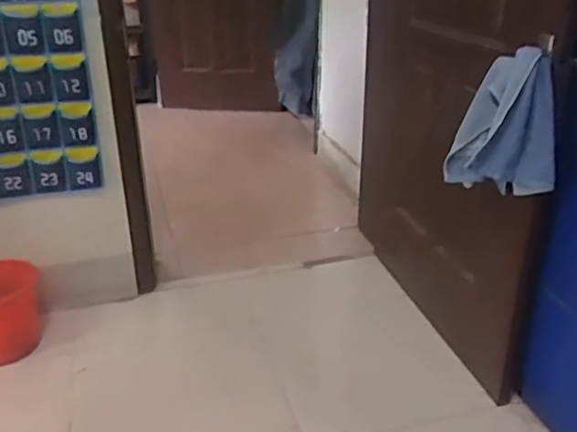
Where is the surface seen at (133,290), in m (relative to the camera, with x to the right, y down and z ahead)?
(-0.526, 0.253, 2.085)

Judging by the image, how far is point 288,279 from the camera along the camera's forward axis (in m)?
2.182

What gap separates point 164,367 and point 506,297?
1048mm

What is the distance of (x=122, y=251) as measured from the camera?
2006 mm

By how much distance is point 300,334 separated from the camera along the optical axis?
1929mm

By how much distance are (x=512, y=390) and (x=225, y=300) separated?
3.091 feet

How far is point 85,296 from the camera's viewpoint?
6.715ft

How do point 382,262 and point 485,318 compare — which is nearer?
point 485,318

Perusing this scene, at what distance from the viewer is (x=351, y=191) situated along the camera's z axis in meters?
2.827

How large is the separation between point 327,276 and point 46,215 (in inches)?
38.16

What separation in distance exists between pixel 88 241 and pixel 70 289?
7.34 inches

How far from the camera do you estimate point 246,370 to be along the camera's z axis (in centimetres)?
190.5

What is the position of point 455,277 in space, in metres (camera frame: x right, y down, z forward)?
(0.450, 0.166, 1.655)

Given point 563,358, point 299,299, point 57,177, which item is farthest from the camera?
point 299,299

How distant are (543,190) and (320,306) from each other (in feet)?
2.808

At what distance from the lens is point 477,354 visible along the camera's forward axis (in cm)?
170.5

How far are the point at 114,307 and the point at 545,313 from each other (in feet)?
4.359

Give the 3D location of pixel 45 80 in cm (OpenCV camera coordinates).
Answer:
(-68.0, -37.9, 171.2)

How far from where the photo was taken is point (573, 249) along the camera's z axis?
160.5cm

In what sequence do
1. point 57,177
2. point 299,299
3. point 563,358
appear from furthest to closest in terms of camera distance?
point 299,299, point 57,177, point 563,358

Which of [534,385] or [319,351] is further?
[319,351]

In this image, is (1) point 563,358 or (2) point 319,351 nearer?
(1) point 563,358

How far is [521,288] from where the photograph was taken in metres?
1.634
